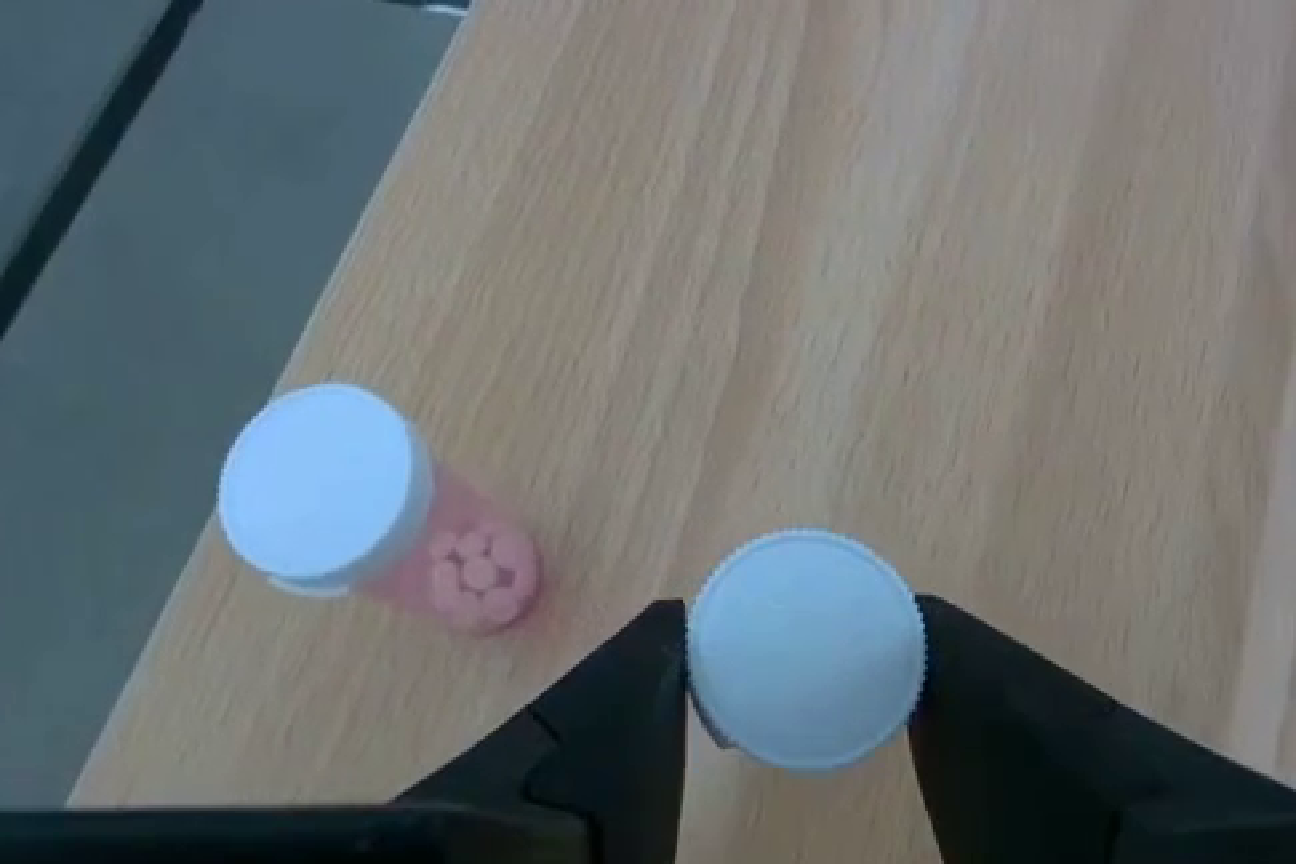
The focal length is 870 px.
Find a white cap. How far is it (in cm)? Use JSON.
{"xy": [806, 654], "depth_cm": 9.3}
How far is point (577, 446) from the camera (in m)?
0.169
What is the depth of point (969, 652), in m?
0.088
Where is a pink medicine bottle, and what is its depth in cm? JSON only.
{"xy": [350, 518], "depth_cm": 10.6}
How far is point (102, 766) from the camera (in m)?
0.162
